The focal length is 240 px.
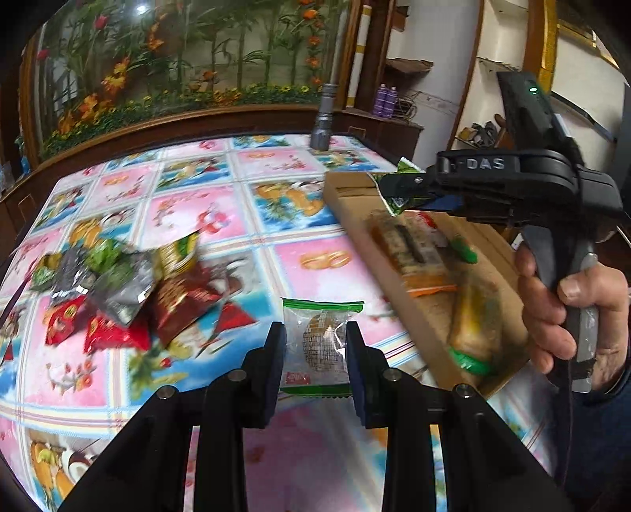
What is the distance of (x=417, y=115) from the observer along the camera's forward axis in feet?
4.55

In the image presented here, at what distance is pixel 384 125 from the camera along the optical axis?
1.27 m

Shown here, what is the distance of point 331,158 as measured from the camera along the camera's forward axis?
459 millimetres

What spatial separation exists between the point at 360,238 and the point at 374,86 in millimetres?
1507

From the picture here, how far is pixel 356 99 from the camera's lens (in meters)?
1.34

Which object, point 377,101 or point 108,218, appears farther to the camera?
point 377,101

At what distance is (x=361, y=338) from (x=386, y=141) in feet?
5.15

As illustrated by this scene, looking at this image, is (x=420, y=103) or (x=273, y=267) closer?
(x=273, y=267)

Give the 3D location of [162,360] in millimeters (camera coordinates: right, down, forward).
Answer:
(-110, 69, 140)

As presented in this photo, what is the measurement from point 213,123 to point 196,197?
97.2 centimetres

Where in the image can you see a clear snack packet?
(318, 342)

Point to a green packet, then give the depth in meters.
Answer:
(398, 202), 0.175 meters

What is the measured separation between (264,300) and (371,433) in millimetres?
130

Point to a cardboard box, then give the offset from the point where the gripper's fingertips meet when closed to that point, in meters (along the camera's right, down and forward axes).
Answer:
(355,221), offset (0.040, -0.078, 0.104)

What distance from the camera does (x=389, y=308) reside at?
204mm

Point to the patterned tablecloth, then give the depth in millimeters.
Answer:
[205,213], 269 millimeters

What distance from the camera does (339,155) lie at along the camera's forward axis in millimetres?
482

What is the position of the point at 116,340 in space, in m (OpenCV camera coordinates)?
(-0.150, 0.056, 0.131)

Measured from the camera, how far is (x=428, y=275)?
20.6 centimetres

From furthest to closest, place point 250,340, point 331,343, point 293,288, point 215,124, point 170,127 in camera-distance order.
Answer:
point 215,124
point 170,127
point 293,288
point 250,340
point 331,343

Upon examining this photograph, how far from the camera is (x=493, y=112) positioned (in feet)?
2.86
